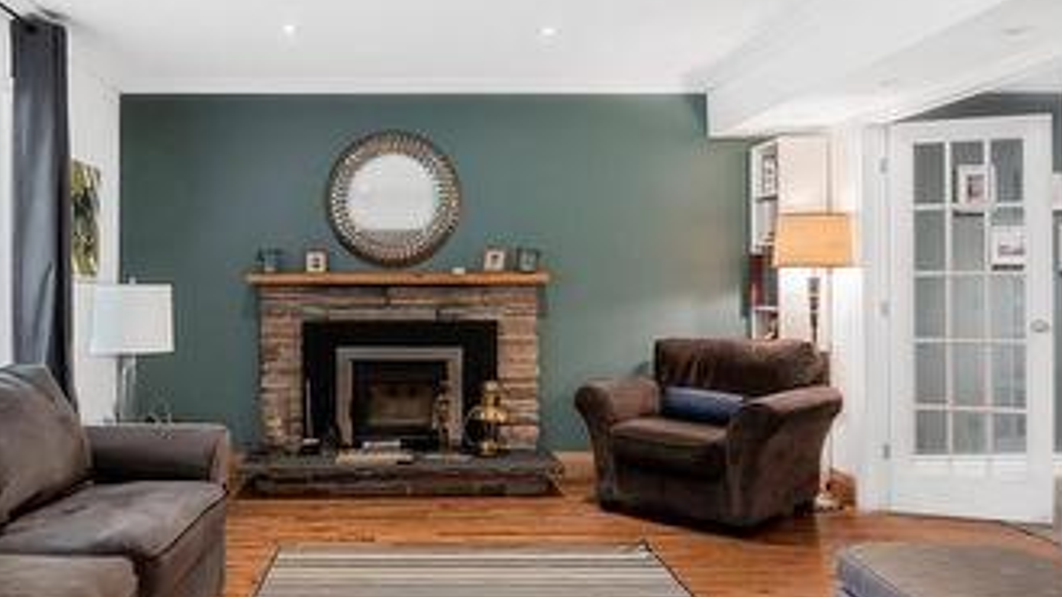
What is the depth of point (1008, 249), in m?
4.934
